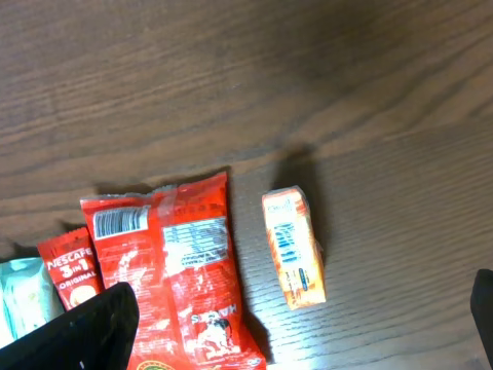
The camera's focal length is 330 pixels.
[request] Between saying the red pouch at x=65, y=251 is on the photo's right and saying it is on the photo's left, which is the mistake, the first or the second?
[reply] The first
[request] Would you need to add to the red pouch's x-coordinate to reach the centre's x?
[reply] Yes
